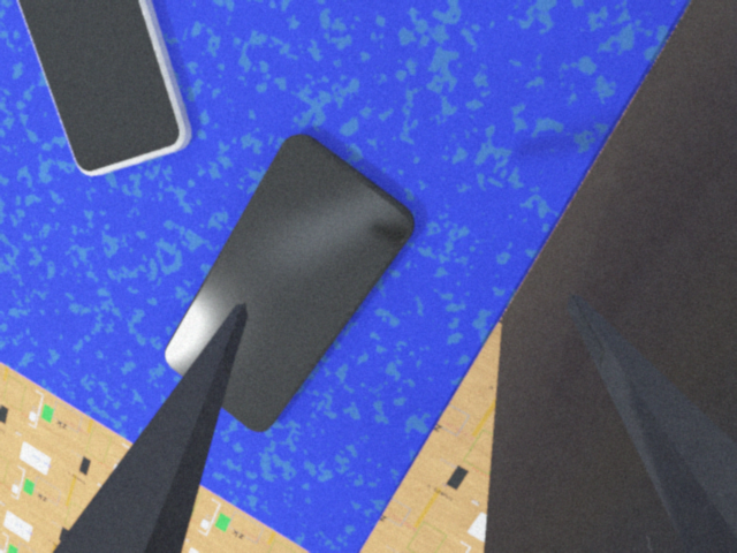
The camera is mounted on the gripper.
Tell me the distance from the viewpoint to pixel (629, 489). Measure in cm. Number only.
24.1
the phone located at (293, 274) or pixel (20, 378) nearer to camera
phone located at (293, 274)
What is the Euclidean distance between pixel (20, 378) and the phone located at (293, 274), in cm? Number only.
124.1
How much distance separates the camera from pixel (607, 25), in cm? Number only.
20.0
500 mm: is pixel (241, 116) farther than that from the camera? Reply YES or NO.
NO
